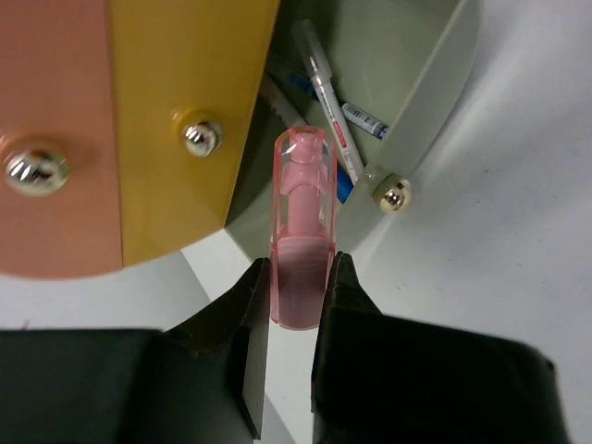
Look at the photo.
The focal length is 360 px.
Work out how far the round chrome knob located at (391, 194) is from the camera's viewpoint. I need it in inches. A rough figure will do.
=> 8
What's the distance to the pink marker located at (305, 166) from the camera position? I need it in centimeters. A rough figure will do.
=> 12
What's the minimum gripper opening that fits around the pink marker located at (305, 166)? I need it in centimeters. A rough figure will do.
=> 2
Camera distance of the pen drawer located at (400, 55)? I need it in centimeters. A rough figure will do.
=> 21
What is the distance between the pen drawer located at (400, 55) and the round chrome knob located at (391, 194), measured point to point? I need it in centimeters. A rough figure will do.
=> 8
